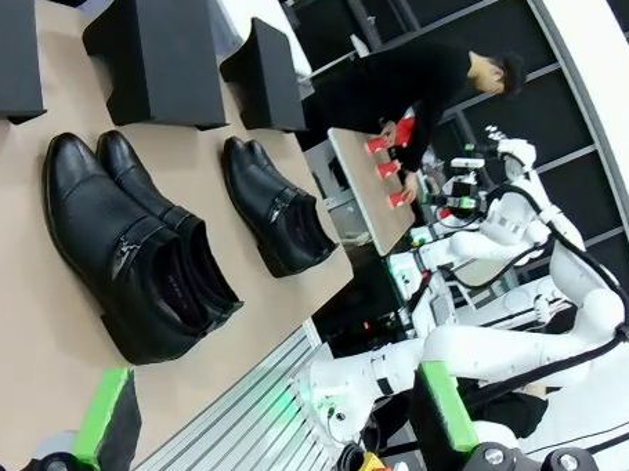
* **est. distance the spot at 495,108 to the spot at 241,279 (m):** 4.33
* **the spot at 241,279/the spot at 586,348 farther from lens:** spot at 586,348
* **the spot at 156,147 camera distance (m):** 0.71
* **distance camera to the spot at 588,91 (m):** 3.94
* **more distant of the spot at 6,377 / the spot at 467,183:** spot at 467,183
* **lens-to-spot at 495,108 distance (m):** 4.49
